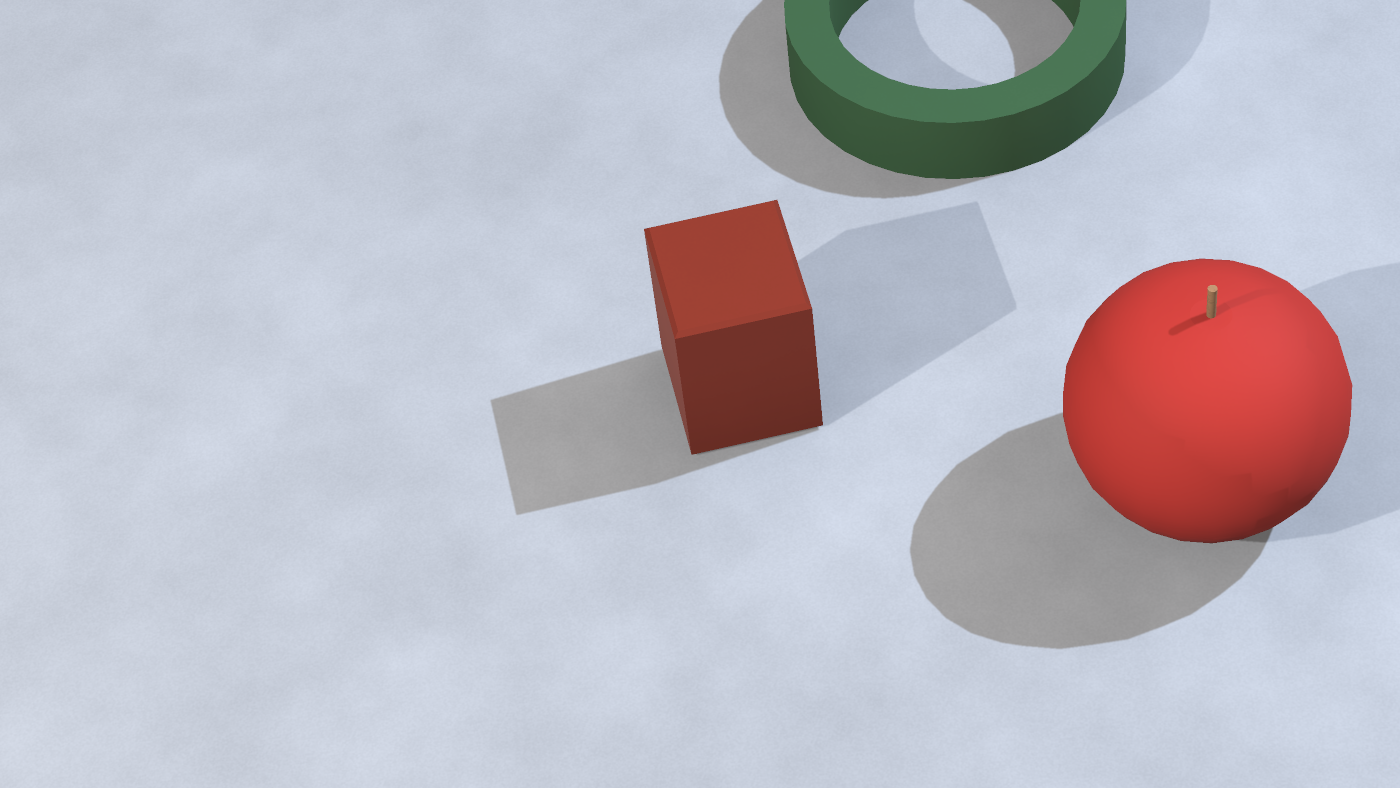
Input: Estimate how far from the lens the block seen at 735,326 is. Report lengths in cm.
Output: 85.3
Input: How far do you reckon the spot at pixel 658,304 is from the block seen at 735,326 in cm?
Output: 4.1
Input: Between the spot at pixel 1262,65 and the spot at pixel 784,771, which is further from where the shot was taken?
Output: spot at pixel 1262,65
Input: So is the spot at pixel 1226,408 further from the camera than 180 centimetres, would you say? True or false?
Output: false
Input: please estimate depth for the spot at pixel 658,304
Report lengths in cm.
Output: 88.7
Input: If you measured straight from the spot at pixel 893,134 to the spot at pixel 1226,408 with a ruler, what would you get in cm?
Output: 17.4
Input: How much distance lies between the spot at pixel 784,771 and the spot at pixel 1262,65, point to point in cm?
Output: 28.7
